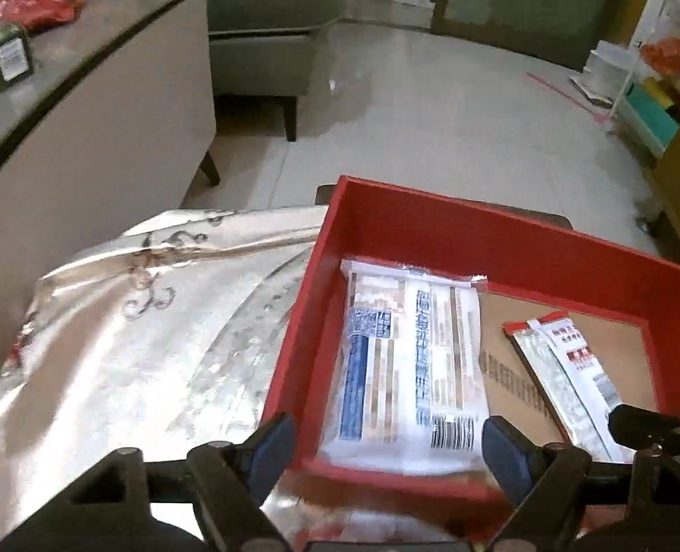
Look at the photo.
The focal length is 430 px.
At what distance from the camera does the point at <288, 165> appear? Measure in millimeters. The camera sees the point at <288, 165> at a depth of 818 millimetres.
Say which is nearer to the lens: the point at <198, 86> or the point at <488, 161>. The point at <198, 86> and the point at <488, 161> differ in depth, and the closer of them is the point at <198, 86>.
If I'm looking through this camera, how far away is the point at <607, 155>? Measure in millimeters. The distance from the camera to the point at <607, 155> is 998 millimetres.
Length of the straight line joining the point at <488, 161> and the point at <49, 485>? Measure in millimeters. A string stretched from the point at <488, 161> to the point at <49, 485> would measure 942 millimetres.
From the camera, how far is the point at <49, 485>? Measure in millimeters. The estimated depth of the point at <49, 485> from the camera is 184 millimetres.
